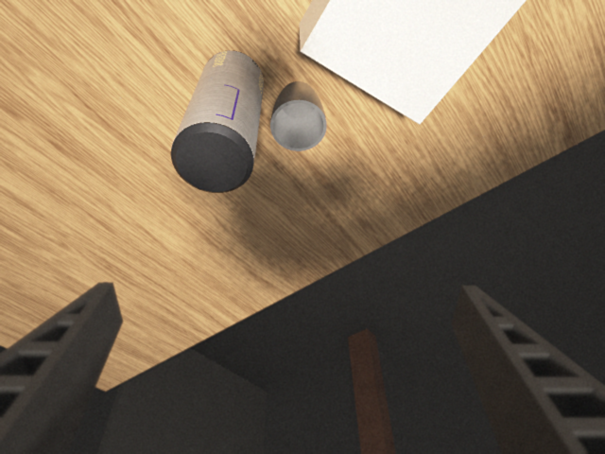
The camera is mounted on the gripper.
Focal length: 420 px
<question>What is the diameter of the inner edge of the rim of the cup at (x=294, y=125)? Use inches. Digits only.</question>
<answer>1.6</answer>
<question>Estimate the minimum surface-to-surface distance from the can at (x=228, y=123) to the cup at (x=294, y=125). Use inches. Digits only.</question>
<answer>0.4</answer>
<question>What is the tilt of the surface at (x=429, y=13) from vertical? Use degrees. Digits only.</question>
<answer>90</answer>
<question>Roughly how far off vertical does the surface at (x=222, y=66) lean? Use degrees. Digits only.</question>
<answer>0</answer>
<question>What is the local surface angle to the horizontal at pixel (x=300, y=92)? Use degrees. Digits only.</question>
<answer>85</answer>
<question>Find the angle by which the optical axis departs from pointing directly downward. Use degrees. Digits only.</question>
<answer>41</answer>
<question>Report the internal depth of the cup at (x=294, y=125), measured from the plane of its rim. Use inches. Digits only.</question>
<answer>1.8</answer>
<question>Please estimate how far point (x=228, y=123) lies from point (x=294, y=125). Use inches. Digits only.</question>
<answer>5.1</answer>
